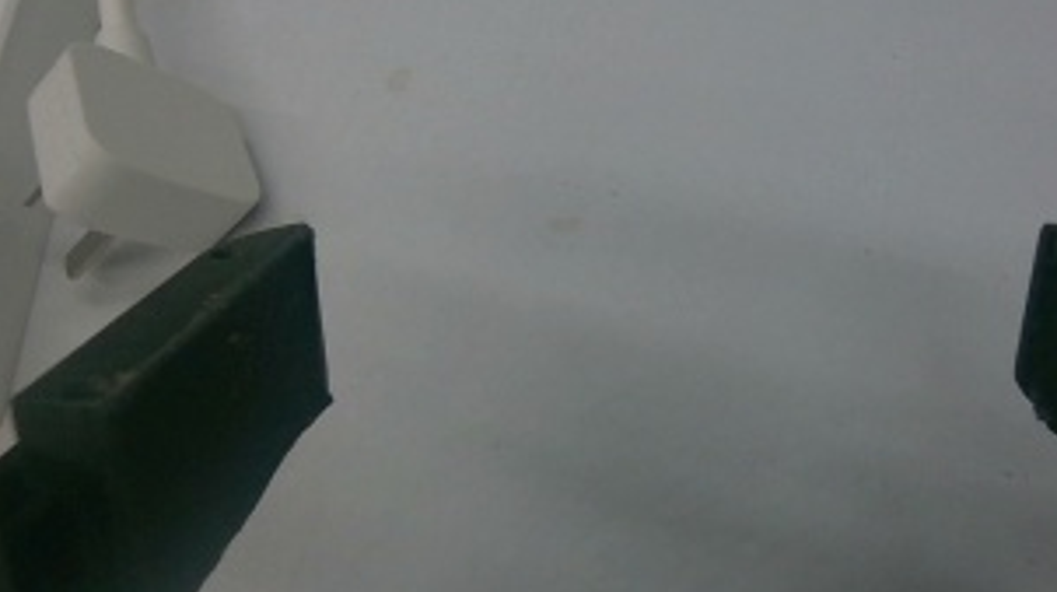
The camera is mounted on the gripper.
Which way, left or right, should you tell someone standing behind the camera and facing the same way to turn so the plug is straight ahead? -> Left.
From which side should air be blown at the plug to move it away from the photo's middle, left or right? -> Right.
